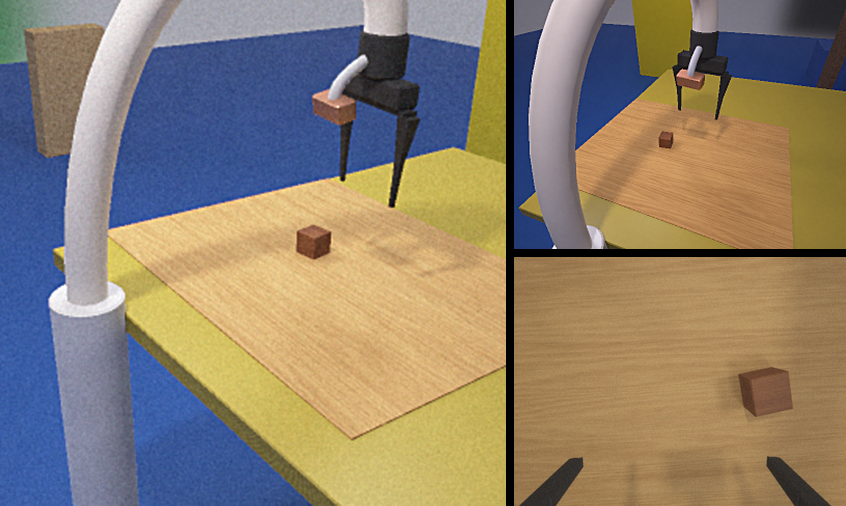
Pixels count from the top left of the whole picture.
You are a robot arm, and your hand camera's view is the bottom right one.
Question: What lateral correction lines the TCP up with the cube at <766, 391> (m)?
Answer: 0.079m to the right

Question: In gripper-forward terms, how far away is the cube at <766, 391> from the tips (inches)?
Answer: 3.4in

